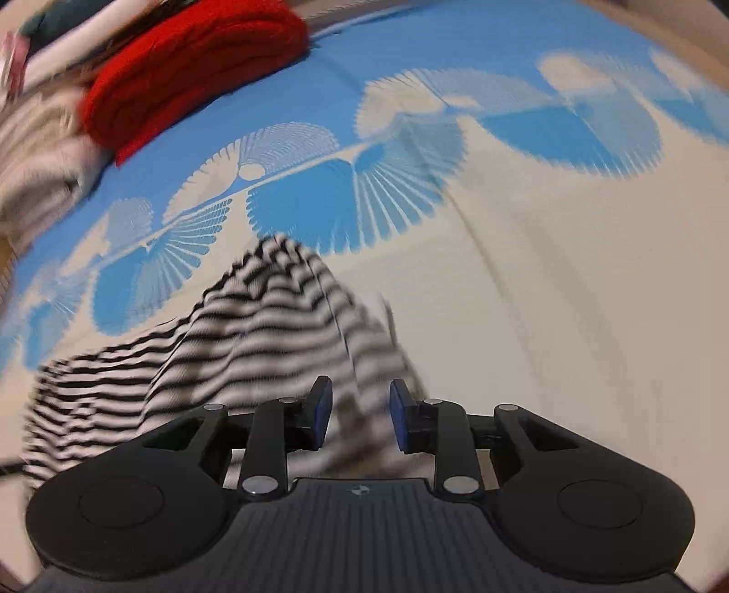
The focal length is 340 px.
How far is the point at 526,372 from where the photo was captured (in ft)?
0.671

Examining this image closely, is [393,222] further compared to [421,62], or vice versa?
[421,62]

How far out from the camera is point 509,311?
22.7 centimetres

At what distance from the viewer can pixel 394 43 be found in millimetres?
528

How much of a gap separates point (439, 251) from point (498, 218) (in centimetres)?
6.1

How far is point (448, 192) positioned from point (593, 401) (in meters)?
0.217

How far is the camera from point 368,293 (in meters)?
0.267

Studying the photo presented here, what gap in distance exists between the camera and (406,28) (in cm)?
56.9

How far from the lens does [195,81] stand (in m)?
0.565

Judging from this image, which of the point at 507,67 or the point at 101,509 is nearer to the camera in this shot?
the point at 101,509

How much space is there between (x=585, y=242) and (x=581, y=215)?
0.100 ft

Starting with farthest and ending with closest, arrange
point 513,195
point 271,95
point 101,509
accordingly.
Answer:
point 271,95 > point 513,195 > point 101,509

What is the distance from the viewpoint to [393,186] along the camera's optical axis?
32.0 centimetres

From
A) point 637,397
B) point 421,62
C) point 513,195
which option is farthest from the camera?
point 421,62

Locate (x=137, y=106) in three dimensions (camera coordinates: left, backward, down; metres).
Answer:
(0.512, -0.550, -0.464)

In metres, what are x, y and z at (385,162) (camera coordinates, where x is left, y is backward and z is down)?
(-0.026, -0.342, -0.158)

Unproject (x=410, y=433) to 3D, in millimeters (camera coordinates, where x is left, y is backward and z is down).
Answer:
(-13, -89, 34)

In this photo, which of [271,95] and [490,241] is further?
[271,95]

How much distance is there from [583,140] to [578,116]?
58mm

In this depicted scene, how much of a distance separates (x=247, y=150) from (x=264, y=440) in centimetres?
49.1

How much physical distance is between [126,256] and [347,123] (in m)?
0.375

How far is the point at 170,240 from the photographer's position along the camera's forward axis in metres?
0.402

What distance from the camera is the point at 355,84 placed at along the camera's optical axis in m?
0.464
